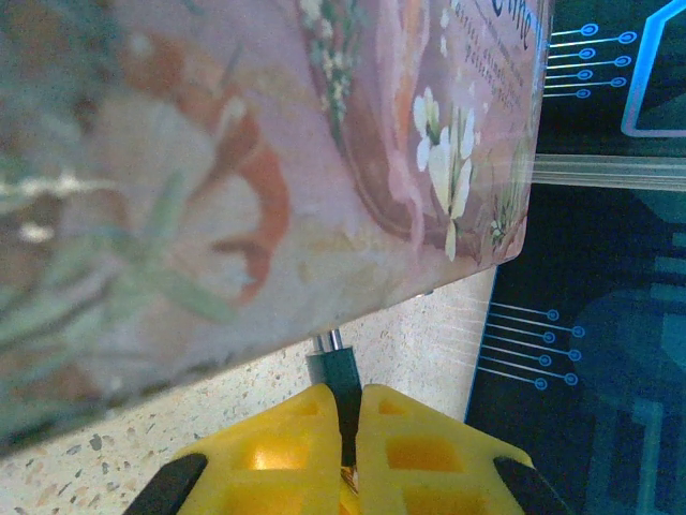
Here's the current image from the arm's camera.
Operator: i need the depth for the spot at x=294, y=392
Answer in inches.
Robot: 7.8
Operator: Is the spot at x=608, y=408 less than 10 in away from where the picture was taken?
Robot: no
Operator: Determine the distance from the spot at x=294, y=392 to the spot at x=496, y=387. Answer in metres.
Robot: 0.553
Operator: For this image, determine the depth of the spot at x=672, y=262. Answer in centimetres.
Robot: 61.8
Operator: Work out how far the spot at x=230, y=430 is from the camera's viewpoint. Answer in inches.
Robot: 2.8
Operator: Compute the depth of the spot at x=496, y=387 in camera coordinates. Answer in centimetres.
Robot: 66.1
